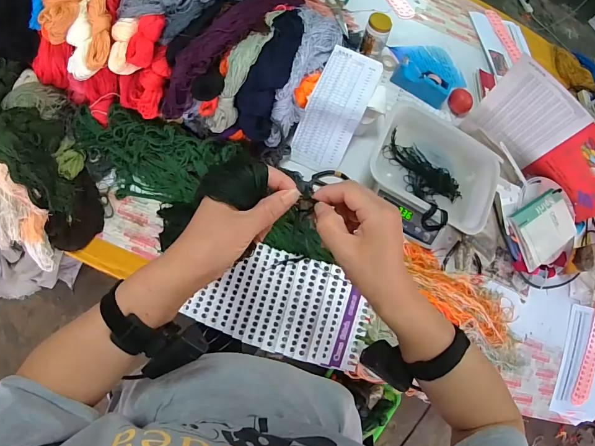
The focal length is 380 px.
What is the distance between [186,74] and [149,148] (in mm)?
212

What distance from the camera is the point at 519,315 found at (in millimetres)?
880

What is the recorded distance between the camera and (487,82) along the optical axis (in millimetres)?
989

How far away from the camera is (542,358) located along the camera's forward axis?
872mm

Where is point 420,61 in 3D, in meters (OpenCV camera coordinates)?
(0.362, -0.450, 0.977)

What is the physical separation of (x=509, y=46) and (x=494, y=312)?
851 millimetres

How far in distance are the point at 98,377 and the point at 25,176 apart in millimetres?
589

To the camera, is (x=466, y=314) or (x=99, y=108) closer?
(x=99, y=108)

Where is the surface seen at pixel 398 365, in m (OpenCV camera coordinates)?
(0.108, 0.144, 0.364)

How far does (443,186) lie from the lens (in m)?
0.806

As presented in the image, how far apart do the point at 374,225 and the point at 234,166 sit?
132mm

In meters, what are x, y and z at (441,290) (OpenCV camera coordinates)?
(0.323, 0.147, 0.800)

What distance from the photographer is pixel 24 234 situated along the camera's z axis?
2.292 feet

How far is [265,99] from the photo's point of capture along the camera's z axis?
2.298 feet

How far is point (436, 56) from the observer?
988 millimetres

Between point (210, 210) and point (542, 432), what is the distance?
215.6 centimetres

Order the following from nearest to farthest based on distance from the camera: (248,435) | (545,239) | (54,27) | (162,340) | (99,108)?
(248,435)
(162,340)
(54,27)
(99,108)
(545,239)

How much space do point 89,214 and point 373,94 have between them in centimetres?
68.1

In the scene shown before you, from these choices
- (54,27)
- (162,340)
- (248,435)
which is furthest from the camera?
(54,27)

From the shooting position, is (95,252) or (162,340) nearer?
(162,340)

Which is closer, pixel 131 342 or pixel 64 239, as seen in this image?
pixel 131 342

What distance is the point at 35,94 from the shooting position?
2.165ft

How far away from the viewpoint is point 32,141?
25.50 inches
